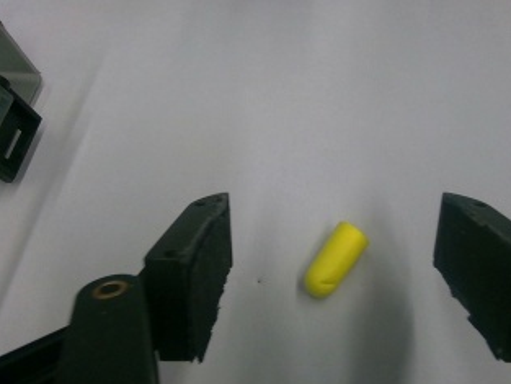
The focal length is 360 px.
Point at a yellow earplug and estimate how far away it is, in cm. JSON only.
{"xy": [335, 258], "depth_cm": 11.6}
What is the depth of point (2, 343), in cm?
10.6
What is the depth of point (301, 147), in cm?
14.3
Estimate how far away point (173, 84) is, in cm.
15.3
